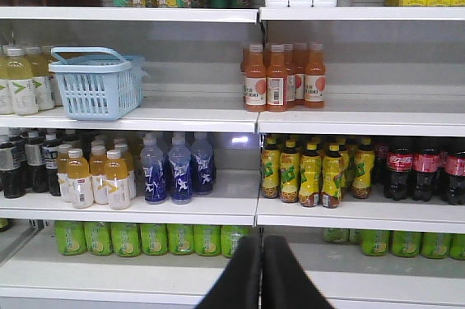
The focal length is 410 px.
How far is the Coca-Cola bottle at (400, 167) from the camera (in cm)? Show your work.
True size ≈ 7.4 cm
Opposite edges: (387, 166), (410, 169)
Apparent size = √((410 - 387)² + (169 - 166)²) = 23 px
Distance = focal length · true size / apparent size = 410 · 7.4 / 23 = 131.9 cm
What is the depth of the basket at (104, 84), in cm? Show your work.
True size ≈ 21.1 cm
Opposite edges: (59, 83), (142, 85)
Apparent size = √((142 - 59)² + (85 - 83)²) = 83 px
Distance = focal length · true size / apparent size = 410 · 21.1 / 83 = 104.2 cm
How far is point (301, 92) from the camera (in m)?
1.14
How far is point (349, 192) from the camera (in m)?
1.20
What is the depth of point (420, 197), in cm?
134.6
